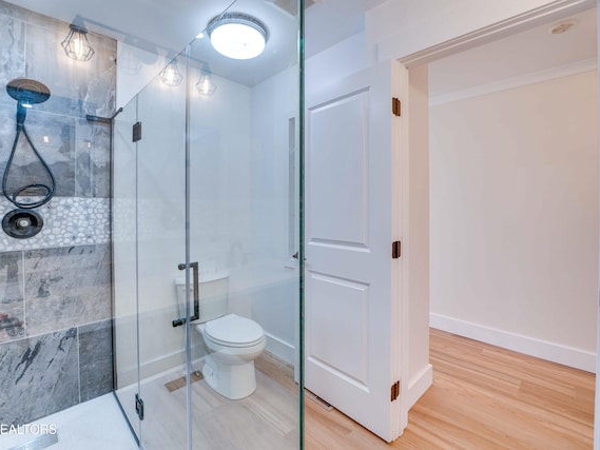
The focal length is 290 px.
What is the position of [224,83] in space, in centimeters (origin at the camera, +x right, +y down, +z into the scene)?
(-41, -75, 155)

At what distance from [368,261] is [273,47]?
1.15m

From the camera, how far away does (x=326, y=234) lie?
71.2 inches

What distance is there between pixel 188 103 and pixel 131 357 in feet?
4.99

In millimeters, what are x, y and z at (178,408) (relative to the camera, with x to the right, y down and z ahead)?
(-618, 934, 1474)

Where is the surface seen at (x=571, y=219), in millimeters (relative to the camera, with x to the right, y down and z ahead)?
(2071, -41, 2229)

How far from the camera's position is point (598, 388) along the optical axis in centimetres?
106

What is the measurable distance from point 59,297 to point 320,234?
1581 mm

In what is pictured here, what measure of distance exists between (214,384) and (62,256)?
1.16 meters

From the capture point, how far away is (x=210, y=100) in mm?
1538

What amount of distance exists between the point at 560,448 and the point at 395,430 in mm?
822

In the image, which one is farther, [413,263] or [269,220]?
[413,263]

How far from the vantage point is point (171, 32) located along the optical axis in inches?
69.7

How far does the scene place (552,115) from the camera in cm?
230

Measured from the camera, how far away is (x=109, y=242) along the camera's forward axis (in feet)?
6.09

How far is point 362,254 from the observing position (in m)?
1.62

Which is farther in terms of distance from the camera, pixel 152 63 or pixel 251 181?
pixel 152 63

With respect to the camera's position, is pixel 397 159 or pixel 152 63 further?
pixel 152 63

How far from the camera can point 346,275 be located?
1.70 meters

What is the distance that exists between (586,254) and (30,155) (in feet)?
12.1

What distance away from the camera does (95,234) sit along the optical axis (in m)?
1.80
